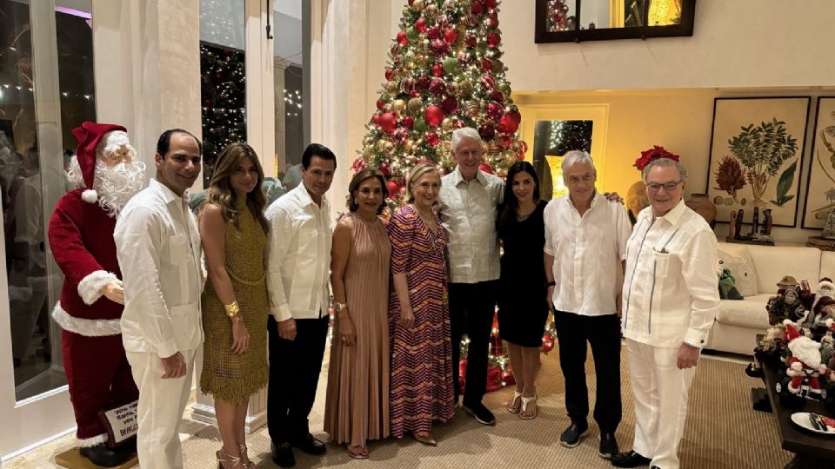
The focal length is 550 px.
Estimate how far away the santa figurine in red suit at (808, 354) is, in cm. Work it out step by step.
Endpoints: (795, 323), (797, 396)
True size ≈ 36.6 cm
Size in pixels = √((797 - 795)² + (396 - 323)²) = 73 px
Distance from the camera = focal length × true size / size in pixels = 550 × 36.6 / 73 = 275.8 cm
